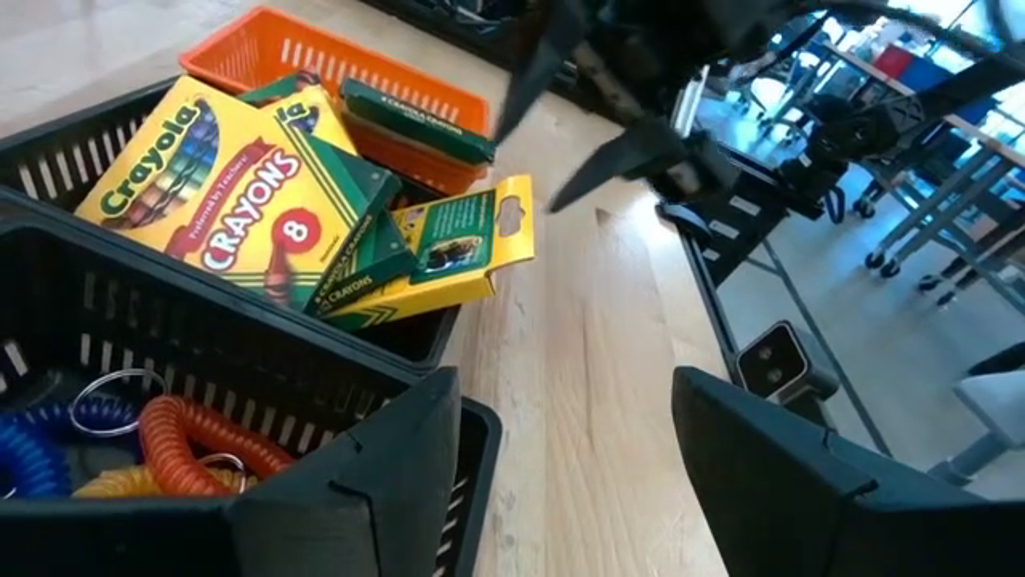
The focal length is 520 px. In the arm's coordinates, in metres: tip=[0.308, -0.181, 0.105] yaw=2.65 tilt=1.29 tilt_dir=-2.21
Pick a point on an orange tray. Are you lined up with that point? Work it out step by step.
Orange tray: at (268, 45)
Spot straight below the gripper: (458, 511)
Error right in the image ~ -0.145 m
Error up in the image ~ 0.258 m
Image right, in the arm's axes = (cos(yaw), sin(yaw)) = (cos(2.65), sin(2.65)) = (-0.882, 0.472)
Image up, in the arm's axes = (-sin(yaw), cos(yaw)) = (-0.472, -0.882)
Move = error right * image right + error up * image up = -0.145 * (-0.882, 0.472) + 0.258 * (-0.472, -0.882) = (0.006, -0.296) m
New position = tip + move = (0.308, -0.181) + (0.006, -0.296) = (0.314, -0.477) m
Distance to move = sqrt(0.006**2 + (-0.296)**2) = 0.296 m
Lined up (within 0.02 m)? 0.296 >= 0.02, so no
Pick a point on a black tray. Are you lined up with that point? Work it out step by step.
Black tray: at (40, 173)
Spot straight below the gripper: (458, 511)
Error right in the image ~ -0.157 m
Error up in the image ~ 0.090 m
Image right, in the arm's axes = (cos(yaw), sin(yaw)) = (cos(2.65), sin(2.65)) = (-0.882, 0.472)
Image up, in the arm's axes = (-sin(yaw), cos(yaw)) = (-0.472, -0.882)
Move = error right * image right + error up * image up = -0.157 * (-0.882, 0.472) + 0.090 * (-0.472, -0.882) = (0.096, -0.153) m
New position = tip + move = (0.308, -0.181) + (0.096, -0.153) = (0.404, -0.334) m
Distance to move = sqrt(0.096**2 + (-0.153)**2) = 0.181 m
Lined up (within 0.02 m)? 0.181 >= 0.02, so no
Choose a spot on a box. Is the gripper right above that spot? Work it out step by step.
Box: at (226, 189)
Spot straight below the gripper: (458, 511)
Error right in the image ~ -0.103 m
Error up in the image ~ 0.101 m
Image right, in the arm's axes = (cos(yaw), sin(yaw)) = (cos(2.65), sin(2.65)) = (-0.882, 0.472)
Image up, in the arm's axes = (-sin(yaw), cos(yaw)) = (-0.472, -0.882)
Move = error right * image right + error up * image up = -0.103 * (-0.882, 0.472) + 0.101 * (-0.472, -0.882) = (0.043, -0.138) m
New position = tip + move = (0.308, -0.181) + (0.043, -0.138) = (0.351, -0.319) m
Distance to move = sqrt(0.043**2 + (-0.138)**2) = 0.145 m
Lined up (within 0.02 m)? 0.145 >= 0.02, so no
